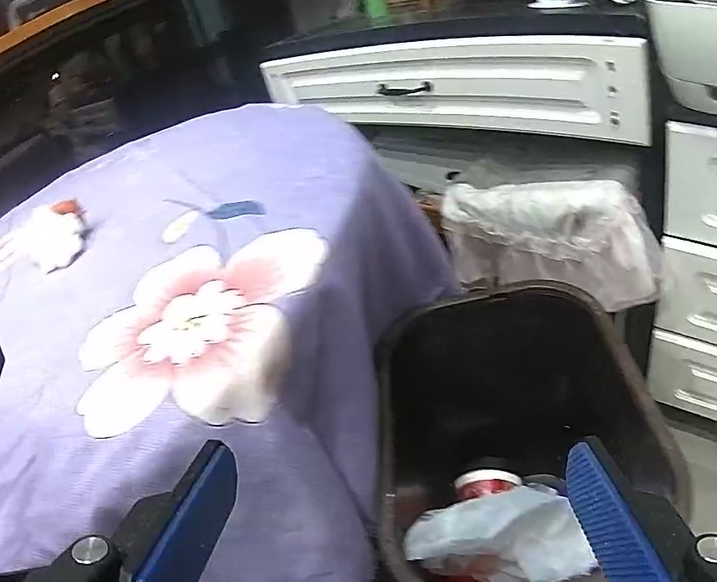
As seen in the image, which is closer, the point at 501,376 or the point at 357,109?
the point at 501,376

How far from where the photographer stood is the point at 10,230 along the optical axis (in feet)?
2.04

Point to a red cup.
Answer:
(486,485)

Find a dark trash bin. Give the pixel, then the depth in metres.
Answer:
(443, 355), 0.509 metres

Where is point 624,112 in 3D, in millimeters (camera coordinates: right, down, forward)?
(340, -236, 578)

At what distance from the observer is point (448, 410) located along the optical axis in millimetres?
555

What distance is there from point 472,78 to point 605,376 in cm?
49.9

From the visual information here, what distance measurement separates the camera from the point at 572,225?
703 mm

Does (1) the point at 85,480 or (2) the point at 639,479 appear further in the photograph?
(2) the point at 639,479

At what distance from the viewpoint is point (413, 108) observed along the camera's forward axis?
0.83 meters

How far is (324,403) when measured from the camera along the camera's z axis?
0.932 ft

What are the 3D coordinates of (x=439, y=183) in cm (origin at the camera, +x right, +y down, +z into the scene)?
(15.5, -21.0, 98.2)

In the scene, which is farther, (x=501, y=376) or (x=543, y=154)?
(x=543, y=154)

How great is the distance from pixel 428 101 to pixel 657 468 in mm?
666

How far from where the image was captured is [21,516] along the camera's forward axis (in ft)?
0.61

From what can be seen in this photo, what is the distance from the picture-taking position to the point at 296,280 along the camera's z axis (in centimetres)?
27.2

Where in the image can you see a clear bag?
(548, 237)

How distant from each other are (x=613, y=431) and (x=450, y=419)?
202 mm

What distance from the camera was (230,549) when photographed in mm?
222

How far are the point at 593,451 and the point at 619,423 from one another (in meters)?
0.34
